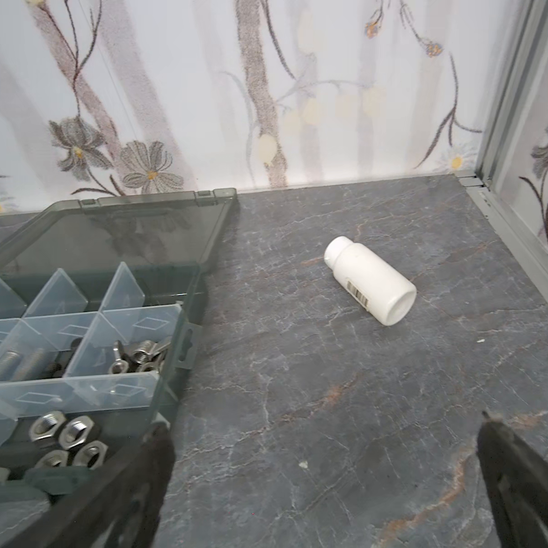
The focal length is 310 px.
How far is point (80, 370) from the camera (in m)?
0.262
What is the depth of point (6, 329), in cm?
29.9
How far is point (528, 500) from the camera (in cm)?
7.4
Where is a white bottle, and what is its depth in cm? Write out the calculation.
Location: (375, 284)
Opposite edges: (353, 296), (383, 260)
Size in the image = sqrt((383 - 353)^2 + (296 - 260)^2) = 47 px
Physical size: about 5.0 cm
Depth = focal length * physical size / size in the image = 310 * 5.0 / 47 = 33.0 cm
